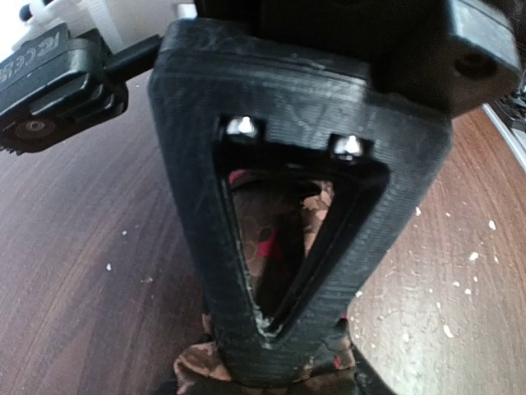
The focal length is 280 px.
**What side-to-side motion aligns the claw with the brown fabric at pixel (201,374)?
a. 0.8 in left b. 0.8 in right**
a

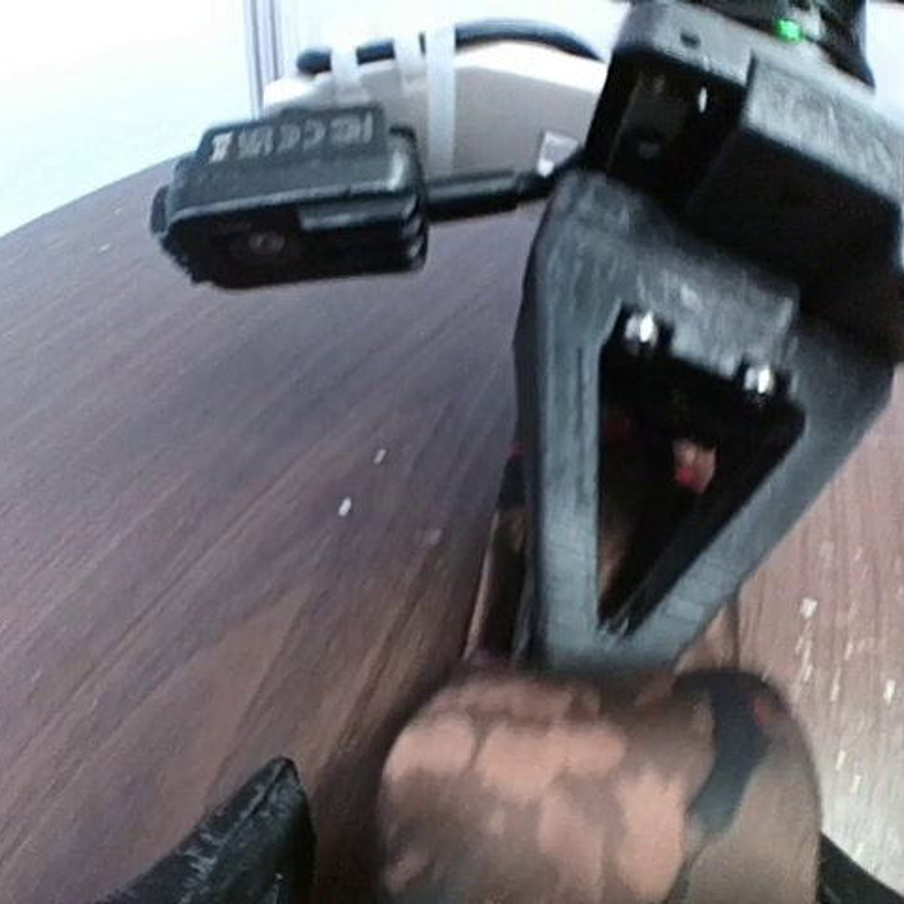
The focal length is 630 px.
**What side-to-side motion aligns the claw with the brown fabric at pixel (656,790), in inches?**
0.6 in right

